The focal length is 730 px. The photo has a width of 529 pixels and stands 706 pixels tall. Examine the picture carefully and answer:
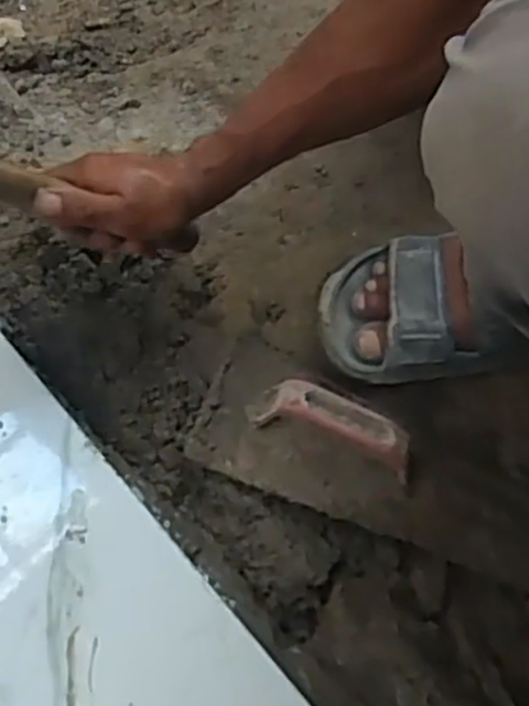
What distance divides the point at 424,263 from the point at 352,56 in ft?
0.68

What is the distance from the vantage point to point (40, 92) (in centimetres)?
68.0

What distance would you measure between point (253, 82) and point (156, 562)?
420 mm

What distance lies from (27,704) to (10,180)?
1.039 feet

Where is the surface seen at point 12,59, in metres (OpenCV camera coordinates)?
(-0.279, -0.323, 0.738)

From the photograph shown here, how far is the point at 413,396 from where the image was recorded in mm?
607

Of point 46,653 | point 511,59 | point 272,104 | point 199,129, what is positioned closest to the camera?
point 511,59

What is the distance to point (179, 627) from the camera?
0.51 metres

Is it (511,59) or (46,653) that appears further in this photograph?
(46,653)

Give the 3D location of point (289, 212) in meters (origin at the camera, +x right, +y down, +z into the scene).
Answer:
(0.021, -0.127, 0.647)

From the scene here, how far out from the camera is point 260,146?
457mm

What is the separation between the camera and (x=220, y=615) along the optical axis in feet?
1.69

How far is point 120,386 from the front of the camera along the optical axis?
22.40 inches

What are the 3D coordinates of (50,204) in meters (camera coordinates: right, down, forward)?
(-0.133, -0.092, 0.436)

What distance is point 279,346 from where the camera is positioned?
1.991ft

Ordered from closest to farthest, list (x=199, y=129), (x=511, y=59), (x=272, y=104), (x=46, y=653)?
(x=511, y=59) → (x=272, y=104) → (x=46, y=653) → (x=199, y=129)

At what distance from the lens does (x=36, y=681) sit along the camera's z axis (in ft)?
1.62

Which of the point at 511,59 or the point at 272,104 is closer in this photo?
the point at 511,59

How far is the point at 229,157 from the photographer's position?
463 millimetres

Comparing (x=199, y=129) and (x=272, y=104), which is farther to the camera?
(x=199, y=129)

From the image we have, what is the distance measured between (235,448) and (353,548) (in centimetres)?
10.5

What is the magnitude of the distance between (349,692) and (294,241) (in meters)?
0.32

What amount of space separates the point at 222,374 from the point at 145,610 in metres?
0.16
